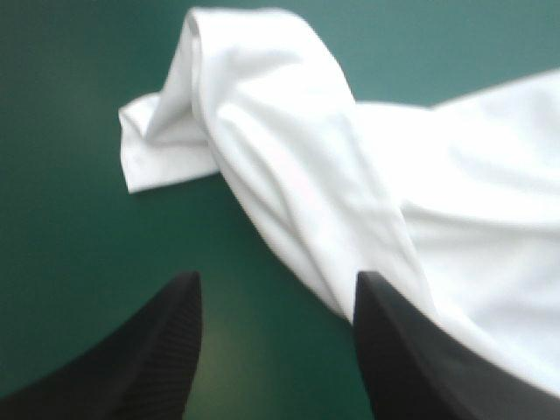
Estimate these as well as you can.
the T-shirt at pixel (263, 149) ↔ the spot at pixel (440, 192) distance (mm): 94
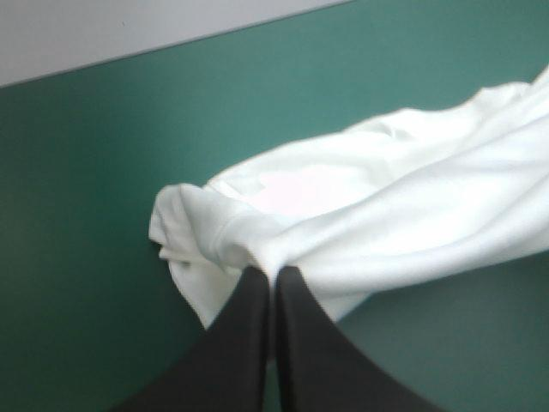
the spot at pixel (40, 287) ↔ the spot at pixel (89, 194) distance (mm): 84
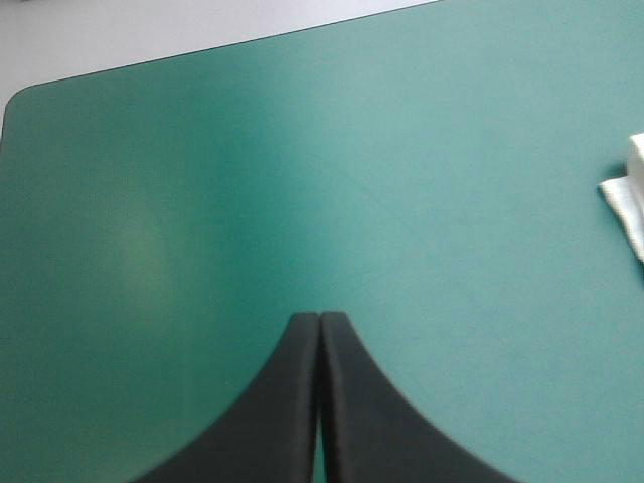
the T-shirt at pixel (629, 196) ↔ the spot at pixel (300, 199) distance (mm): 304
